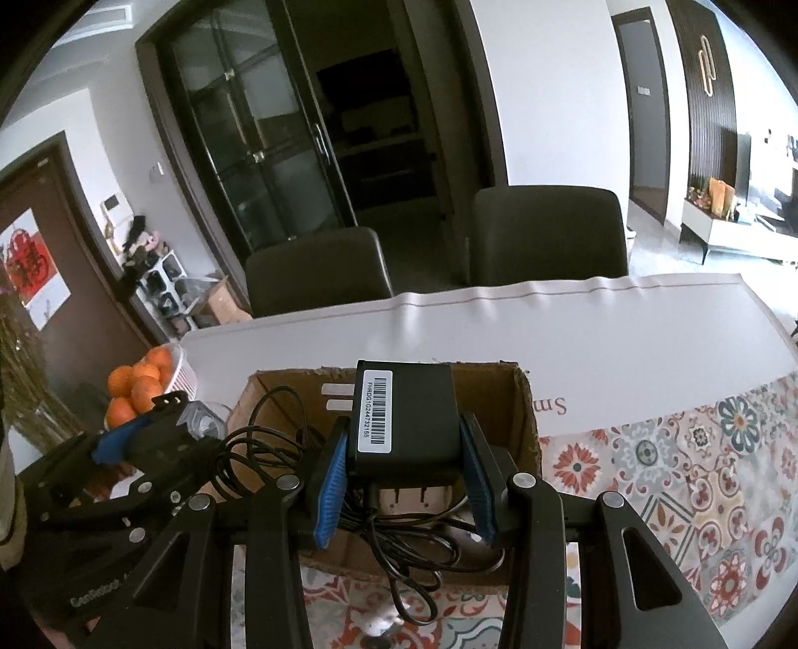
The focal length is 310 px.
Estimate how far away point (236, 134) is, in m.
1.094
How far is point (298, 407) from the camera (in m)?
0.283
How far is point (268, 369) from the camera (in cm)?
50.6
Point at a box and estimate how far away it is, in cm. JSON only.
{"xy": [492, 391], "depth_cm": 22.0}
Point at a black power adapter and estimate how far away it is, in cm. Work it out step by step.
Position in the image: (405, 420)
Opposite edges: (351, 423), (459, 428)
Span in the image = sqrt((459 - 351)^2 + (428 - 423)^2) = 108 px
Real span ≈ 3.9 cm
Depth = focal length * real span / span in the image = 310 * 3.9 / 108 = 11.2 cm
